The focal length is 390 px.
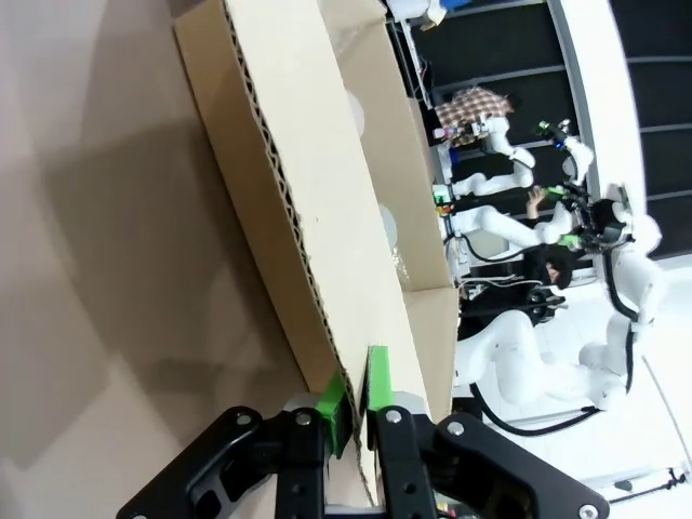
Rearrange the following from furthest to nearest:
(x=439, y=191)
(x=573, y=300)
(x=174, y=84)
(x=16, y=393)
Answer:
(x=573, y=300) → (x=439, y=191) → (x=174, y=84) → (x=16, y=393)

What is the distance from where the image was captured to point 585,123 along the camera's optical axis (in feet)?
12.010

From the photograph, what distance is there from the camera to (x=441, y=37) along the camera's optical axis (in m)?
3.873

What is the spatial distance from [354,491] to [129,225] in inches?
12.29

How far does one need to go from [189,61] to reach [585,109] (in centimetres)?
466.7

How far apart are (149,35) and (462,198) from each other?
279.1 cm

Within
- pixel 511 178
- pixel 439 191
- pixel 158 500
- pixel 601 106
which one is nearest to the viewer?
pixel 158 500

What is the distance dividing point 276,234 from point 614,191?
66.1 cm

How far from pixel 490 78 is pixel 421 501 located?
185.01 inches

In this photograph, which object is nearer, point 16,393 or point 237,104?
point 16,393

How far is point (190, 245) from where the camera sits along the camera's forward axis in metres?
0.209

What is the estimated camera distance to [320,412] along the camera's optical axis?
113 millimetres

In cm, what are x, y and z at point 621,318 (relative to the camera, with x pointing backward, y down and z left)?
(-80.2, 13.2, -68.5)

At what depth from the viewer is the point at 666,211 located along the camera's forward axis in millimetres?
3639

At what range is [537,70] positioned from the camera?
367.7 cm

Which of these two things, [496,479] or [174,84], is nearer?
[496,479]

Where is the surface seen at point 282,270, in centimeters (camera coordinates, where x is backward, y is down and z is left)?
(-25.8, 0.4, 4.2)

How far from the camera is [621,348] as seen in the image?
80.8cm

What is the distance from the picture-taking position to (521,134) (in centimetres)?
409.6

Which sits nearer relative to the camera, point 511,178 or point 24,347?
point 24,347

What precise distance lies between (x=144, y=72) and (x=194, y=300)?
0.133 meters

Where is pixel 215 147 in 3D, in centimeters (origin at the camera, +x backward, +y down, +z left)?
(-23.2, -7.4, 8.2)

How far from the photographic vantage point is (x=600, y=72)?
3262mm
